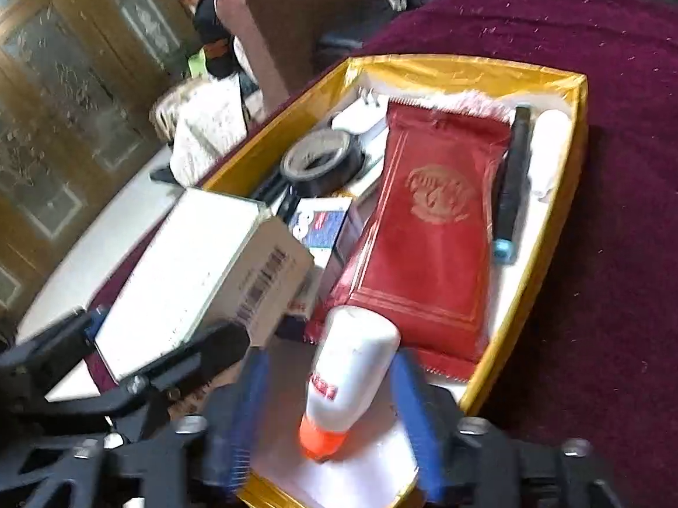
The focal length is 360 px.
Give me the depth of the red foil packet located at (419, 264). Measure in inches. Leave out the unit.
5.8

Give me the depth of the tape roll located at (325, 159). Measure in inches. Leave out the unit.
9.2

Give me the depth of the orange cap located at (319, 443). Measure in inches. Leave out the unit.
5.2

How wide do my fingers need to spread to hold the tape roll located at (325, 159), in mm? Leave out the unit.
53

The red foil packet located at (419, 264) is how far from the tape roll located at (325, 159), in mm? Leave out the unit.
119

